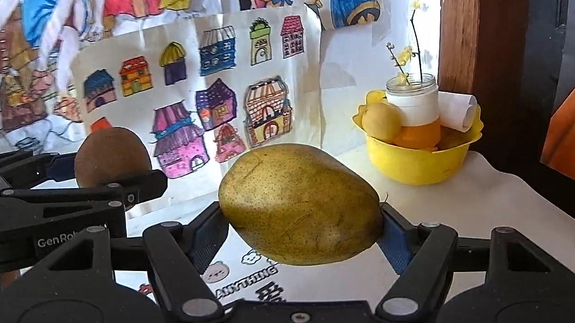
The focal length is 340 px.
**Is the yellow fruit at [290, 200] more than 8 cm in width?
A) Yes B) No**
B

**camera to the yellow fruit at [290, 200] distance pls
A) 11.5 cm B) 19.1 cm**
A

